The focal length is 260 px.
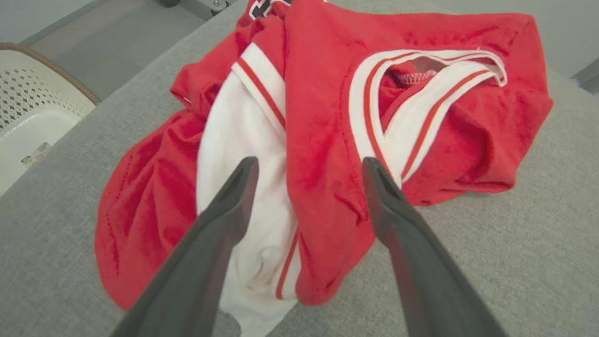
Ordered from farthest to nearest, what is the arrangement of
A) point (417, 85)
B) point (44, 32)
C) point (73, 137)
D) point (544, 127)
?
1. point (44, 32)
2. point (544, 127)
3. point (73, 137)
4. point (417, 85)

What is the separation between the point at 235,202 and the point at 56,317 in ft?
0.437

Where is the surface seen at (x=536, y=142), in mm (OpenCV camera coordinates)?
(198, -21, 208)

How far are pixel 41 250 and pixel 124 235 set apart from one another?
0.056 meters

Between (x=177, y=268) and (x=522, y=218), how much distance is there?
0.707ft

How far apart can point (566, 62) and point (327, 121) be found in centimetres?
67.1

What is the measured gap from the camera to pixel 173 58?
21.9cm

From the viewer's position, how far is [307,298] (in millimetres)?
104

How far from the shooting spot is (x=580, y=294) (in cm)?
16.0

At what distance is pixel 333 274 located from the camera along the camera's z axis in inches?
4.13

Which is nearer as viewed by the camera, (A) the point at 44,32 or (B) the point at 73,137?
(B) the point at 73,137

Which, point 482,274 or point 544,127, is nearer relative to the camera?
point 482,274

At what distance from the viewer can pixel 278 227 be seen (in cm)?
11.8

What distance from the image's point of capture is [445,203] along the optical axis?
0.569 ft

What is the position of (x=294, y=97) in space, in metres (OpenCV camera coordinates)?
(-0.003, -0.036, 0.130)

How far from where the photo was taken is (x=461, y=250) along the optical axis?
0.162 metres

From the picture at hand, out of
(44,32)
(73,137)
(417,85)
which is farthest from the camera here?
(44,32)

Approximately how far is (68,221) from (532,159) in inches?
12.86

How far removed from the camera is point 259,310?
121mm

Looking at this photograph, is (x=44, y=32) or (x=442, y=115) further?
(x=44, y=32)

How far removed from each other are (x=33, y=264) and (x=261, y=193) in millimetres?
137

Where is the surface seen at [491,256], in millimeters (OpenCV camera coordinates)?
(121, 55, 163)

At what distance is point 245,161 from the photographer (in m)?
0.100
